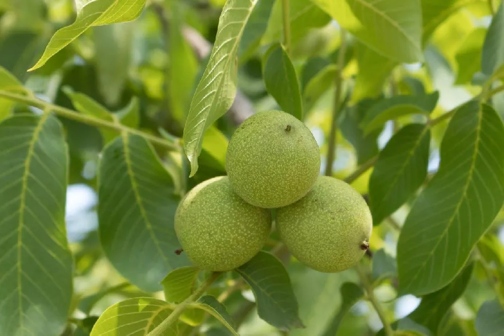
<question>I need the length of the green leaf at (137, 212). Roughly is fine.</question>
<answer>Roughly 3in at its longest.</answer>
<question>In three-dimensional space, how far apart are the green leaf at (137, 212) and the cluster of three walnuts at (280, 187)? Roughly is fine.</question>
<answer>I get 4in.</answer>
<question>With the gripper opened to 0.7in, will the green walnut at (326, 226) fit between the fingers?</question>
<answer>No</answer>
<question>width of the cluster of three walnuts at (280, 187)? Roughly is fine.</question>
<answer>I'd put it at 3in.</answer>
